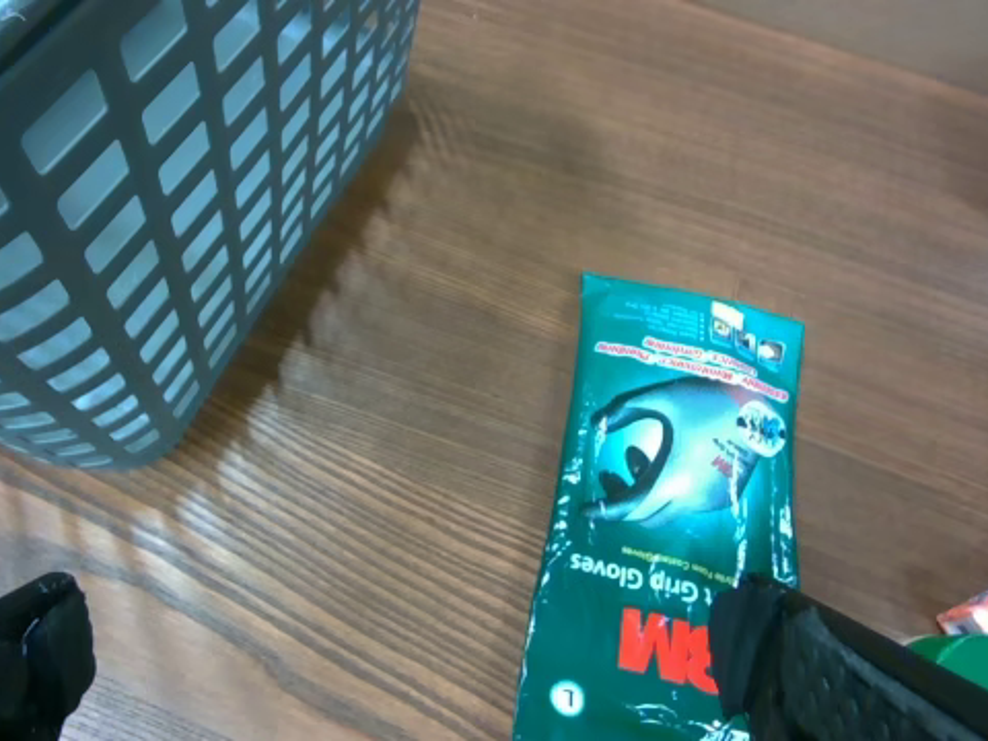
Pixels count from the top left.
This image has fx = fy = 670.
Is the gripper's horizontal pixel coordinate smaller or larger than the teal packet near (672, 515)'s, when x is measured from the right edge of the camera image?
larger
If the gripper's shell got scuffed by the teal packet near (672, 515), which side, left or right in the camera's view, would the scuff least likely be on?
left
